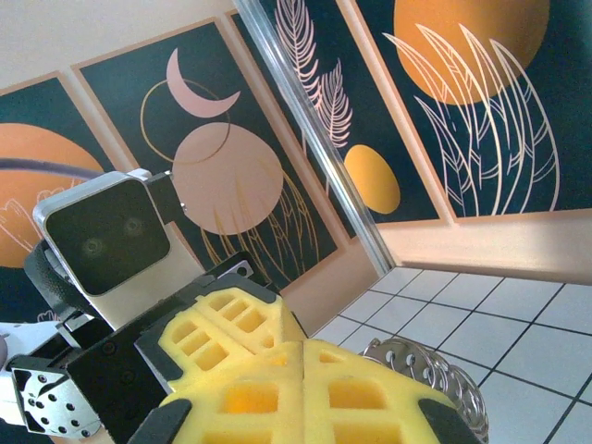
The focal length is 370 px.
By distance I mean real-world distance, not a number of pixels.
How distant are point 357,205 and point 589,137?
52.0cm

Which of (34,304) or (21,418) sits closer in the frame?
(21,418)

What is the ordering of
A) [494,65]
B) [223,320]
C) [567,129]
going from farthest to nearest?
[494,65] → [567,129] → [223,320]

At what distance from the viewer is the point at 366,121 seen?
764mm

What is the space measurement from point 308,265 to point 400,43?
0.52 meters

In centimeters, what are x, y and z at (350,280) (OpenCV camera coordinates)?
(14.0, 14.1, 94.0)

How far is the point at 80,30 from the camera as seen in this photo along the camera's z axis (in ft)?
2.31

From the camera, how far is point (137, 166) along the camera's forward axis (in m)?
0.74

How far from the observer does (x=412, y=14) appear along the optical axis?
21.99 inches

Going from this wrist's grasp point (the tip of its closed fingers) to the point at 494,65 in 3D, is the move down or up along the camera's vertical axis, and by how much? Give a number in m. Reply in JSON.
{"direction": "up", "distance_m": 0.257}

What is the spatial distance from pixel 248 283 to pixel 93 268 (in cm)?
6.7

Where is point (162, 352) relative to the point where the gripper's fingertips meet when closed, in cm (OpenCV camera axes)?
(-5.1, 1.2, 4.1)

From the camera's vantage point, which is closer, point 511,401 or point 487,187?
point 511,401

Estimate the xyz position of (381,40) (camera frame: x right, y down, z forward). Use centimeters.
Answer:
(14.9, -32.1, 62.8)

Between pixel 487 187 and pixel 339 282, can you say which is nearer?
pixel 487 187

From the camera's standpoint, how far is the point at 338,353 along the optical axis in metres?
0.08

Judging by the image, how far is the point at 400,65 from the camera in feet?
2.04

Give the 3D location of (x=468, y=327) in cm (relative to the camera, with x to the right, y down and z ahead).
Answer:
(27.7, 16.4, 58.2)

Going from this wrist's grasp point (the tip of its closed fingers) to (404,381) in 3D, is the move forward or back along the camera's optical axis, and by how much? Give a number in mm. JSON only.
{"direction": "back", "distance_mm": 24}

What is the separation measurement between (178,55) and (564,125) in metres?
0.72

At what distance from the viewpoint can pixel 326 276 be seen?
0.92 m

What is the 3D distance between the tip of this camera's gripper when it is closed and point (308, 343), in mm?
9

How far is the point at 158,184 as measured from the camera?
0.17 metres

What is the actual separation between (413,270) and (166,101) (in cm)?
66.8

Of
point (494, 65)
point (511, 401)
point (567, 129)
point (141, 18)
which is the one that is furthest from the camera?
point (141, 18)

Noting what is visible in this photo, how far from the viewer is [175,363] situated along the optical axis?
12.6 cm

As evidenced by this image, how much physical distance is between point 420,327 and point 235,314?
57.8cm
